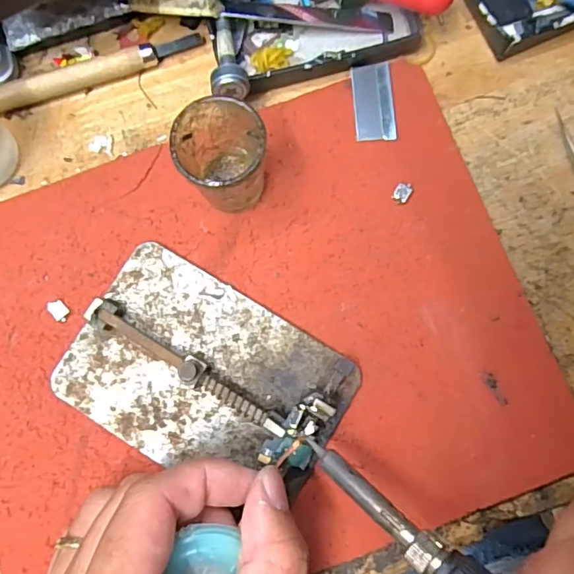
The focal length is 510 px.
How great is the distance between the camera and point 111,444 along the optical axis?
0.734 feet

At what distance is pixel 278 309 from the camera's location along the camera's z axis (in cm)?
23.1

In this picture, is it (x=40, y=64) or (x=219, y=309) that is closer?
(x=219, y=309)

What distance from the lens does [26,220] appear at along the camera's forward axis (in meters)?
0.24

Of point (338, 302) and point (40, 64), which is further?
point (40, 64)

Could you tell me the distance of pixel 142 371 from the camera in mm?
225

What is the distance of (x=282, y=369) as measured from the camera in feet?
0.73

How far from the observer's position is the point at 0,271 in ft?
0.77

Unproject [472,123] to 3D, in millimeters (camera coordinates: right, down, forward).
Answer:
(90, -80, 248)

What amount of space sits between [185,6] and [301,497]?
224mm

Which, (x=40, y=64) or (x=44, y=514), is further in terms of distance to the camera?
(x=40, y=64)

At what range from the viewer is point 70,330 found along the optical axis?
23.2 centimetres

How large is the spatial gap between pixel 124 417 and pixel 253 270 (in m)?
0.09

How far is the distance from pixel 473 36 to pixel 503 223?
9.6cm

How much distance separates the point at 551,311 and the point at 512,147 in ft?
0.27

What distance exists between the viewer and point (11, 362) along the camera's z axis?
0.755ft

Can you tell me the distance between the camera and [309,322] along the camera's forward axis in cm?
23.0

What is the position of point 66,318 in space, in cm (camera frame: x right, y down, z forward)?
(-10.0, 1.4, 23.2)

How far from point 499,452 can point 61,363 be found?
19.5cm

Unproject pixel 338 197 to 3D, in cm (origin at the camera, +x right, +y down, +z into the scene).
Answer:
(2.4, -4.2, 23.9)

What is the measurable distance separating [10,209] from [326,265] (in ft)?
0.50
